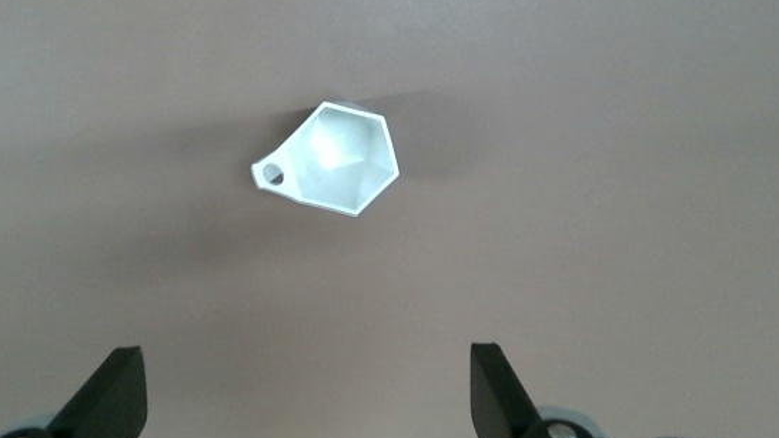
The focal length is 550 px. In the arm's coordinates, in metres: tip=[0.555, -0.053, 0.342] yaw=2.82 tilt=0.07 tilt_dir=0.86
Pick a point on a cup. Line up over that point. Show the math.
Cup: at (338, 160)
Spot straight below the gripper: (337, 156)
Offset right in the picture ≈ 0.001 m
Offset up in the picture ≈ -0.004 m
Picture right, in the arm's axes = (cos(yaw), sin(yaw)) = (cos(2.82), sin(2.82)) = (-0.949, 0.316)
Picture up, in the arm's axes = (-sin(yaw), cos(yaw)) = (-0.316, -0.949)
Move = offset right × picture right + offset up × picture up = 0.001 × (-0.949, 0.316) + (-0.004) × (-0.316, -0.949) = (0.000, 0.004) m
Goal = tip + move = (0.555, -0.053) + (0.000, 0.004) = (0.555, -0.049) m
Distance to move = √(0.000² + 0.004²) = 0.004 m
Lined up to begin with (within 0.02 m)? 0.004 < 0.02, so yes
